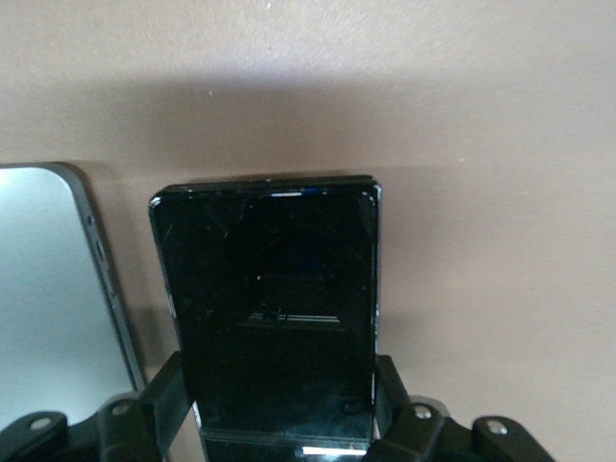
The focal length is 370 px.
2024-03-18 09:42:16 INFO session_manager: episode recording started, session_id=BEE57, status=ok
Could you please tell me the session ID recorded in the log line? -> The session ID is BEE57.
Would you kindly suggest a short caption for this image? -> Gripper holding a black phone
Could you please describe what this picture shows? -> A black gripper is closed around a glossy black phone above a plain beige surface, with a silvery-grey device with rounded corners lying to the left.
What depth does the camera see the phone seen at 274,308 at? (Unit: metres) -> roughly 0.123 m
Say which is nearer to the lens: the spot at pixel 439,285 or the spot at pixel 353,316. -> the spot at pixel 353,316
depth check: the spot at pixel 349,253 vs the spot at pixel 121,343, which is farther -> the spot at pixel 121,343
